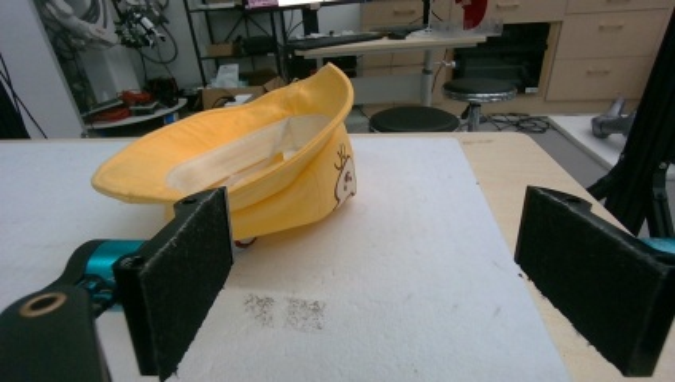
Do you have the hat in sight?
Yes.
